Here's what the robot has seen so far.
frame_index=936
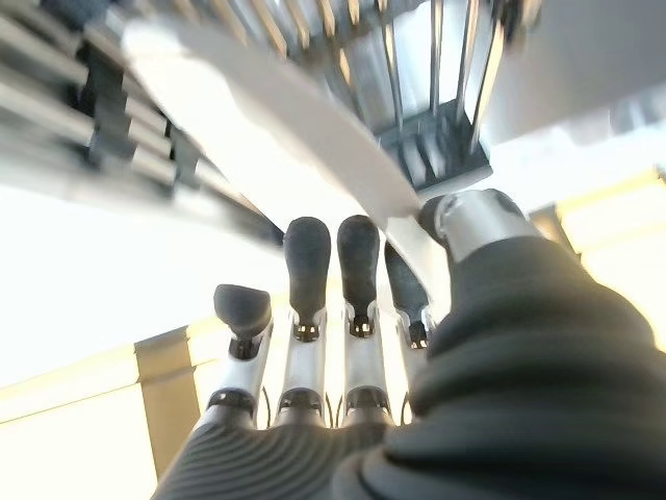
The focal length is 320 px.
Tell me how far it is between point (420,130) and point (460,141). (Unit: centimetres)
Approximately 3.4 centimetres.

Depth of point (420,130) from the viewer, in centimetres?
27.1 centimetres from the camera.

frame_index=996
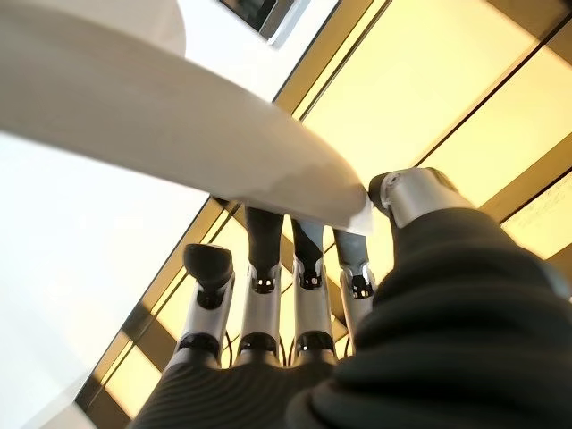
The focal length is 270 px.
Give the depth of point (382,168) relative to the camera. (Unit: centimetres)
Around 50.0 centimetres.

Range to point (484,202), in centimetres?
Depth: 46.8 centimetres.

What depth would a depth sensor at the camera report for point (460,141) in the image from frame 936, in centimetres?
I'd estimate 26.6 centimetres.

